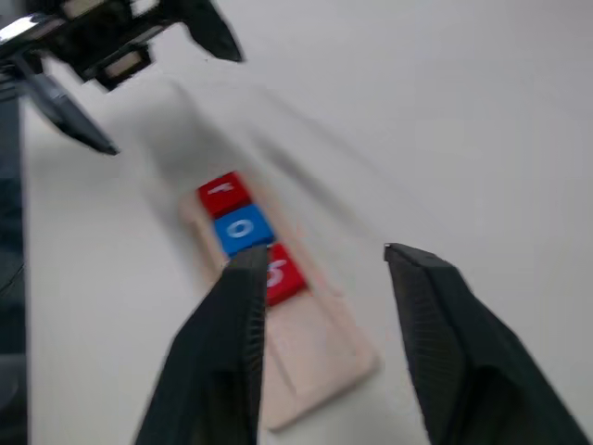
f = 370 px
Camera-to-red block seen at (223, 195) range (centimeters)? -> approximately 23.1 centimeters
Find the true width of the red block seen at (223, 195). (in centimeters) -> approximately 2.9 centimeters
